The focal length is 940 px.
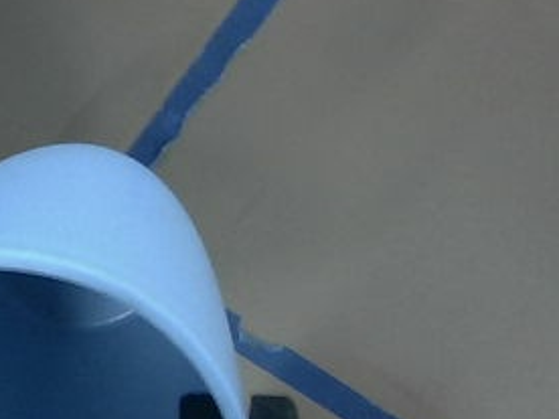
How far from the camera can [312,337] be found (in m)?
0.285

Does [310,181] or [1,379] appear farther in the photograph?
[310,181]

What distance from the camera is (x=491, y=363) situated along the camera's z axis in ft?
0.993

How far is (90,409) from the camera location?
221mm

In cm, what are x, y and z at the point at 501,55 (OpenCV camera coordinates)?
(6.2, -4.4, 27.2)

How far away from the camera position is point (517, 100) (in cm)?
27.7

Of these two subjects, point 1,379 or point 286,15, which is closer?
point 1,379

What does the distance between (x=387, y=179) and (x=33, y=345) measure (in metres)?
0.110

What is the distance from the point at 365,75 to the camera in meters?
0.264

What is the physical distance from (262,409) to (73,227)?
0.140ft

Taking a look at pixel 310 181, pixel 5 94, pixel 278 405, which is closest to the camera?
pixel 278 405

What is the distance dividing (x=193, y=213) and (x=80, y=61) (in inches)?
2.11

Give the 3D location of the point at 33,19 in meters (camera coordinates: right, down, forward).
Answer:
(-0.064, -0.049, 0.236)

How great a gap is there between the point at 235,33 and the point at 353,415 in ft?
0.405

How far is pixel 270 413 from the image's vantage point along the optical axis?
0.156 m

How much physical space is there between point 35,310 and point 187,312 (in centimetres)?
11.7

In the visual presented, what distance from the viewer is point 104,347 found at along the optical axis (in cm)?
24.6

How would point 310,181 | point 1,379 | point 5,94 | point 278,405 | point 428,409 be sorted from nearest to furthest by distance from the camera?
point 278,405 → point 1,379 → point 5,94 → point 310,181 → point 428,409

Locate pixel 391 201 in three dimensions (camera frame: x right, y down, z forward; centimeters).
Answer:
(3.2, -0.3, 27.8)

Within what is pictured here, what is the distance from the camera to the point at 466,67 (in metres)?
0.270

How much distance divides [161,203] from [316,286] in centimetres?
7.9

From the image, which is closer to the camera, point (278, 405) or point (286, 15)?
point (278, 405)

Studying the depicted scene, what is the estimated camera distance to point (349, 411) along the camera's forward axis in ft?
0.970
